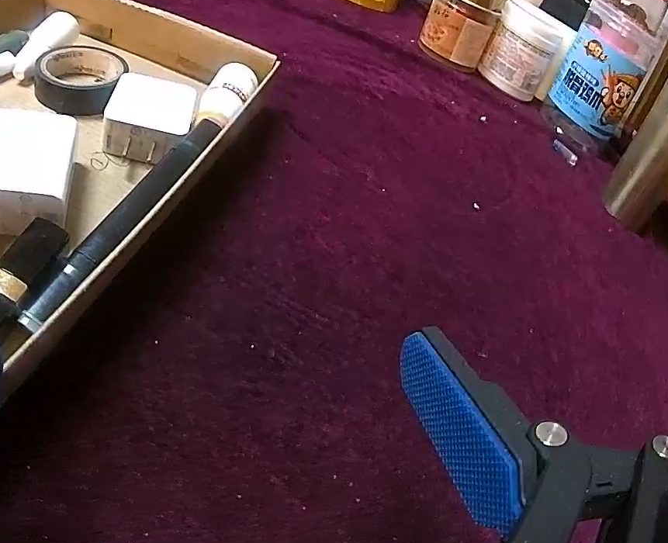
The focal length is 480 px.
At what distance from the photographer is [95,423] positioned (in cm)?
14.2

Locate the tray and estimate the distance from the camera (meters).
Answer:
(147, 19), 0.273 meters

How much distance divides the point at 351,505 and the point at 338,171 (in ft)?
0.632

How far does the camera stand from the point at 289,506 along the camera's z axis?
0.154m

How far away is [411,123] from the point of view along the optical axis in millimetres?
370

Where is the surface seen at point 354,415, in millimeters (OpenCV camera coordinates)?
(10, 58, 188)

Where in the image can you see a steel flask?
(666,143)

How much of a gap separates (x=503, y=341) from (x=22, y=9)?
38.8cm

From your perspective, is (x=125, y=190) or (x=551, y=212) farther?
(x=551, y=212)

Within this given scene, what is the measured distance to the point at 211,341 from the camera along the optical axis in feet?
0.597

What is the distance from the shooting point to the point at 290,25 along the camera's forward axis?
422 millimetres

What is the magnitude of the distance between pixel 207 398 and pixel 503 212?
254 millimetres

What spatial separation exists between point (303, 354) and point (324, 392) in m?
0.019

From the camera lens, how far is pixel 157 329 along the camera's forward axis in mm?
175

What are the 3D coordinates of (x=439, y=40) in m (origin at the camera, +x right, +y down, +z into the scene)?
(0.134, -0.252, 0.495)

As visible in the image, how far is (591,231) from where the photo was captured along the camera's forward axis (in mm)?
380

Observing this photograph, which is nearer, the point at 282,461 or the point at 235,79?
the point at 282,461

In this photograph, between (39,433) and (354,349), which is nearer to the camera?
(39,433)

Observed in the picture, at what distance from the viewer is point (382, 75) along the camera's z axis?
41.4cm
